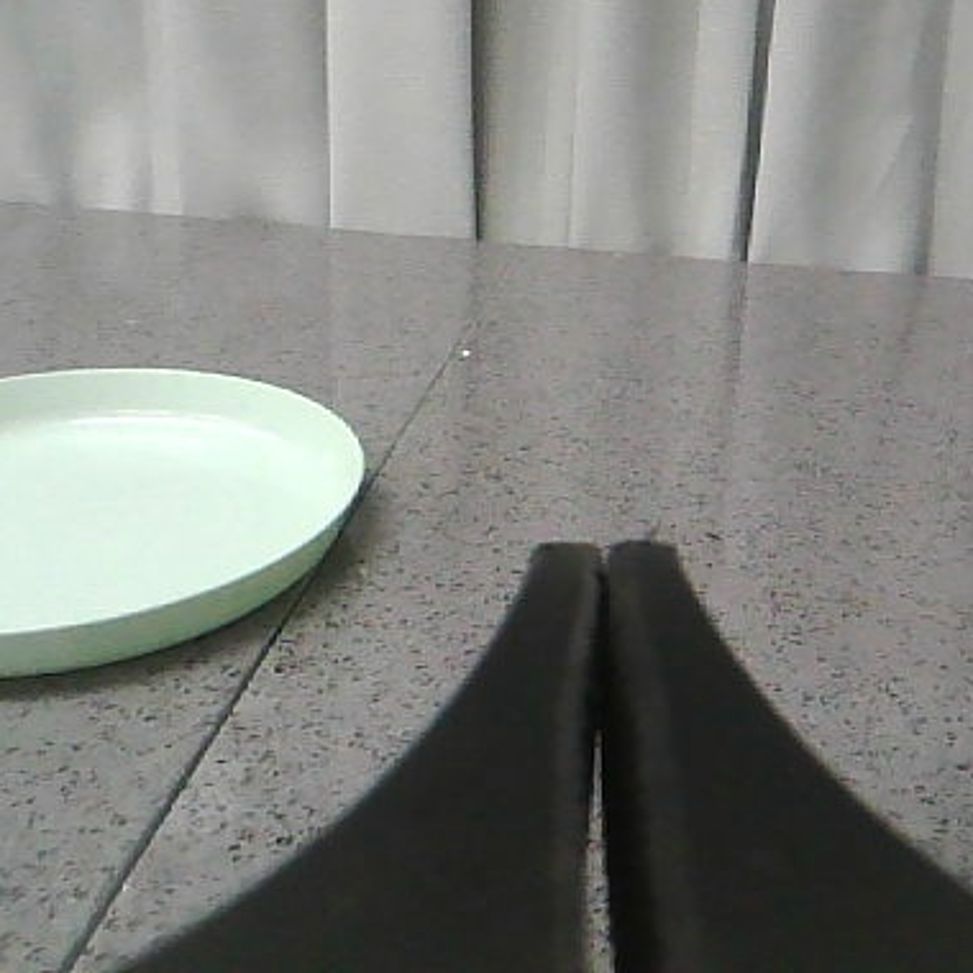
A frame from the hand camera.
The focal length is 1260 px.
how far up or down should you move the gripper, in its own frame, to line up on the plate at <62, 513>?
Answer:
down 14.4 centimetres
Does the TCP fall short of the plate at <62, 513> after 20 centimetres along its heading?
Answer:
yep
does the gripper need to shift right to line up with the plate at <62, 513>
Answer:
nope
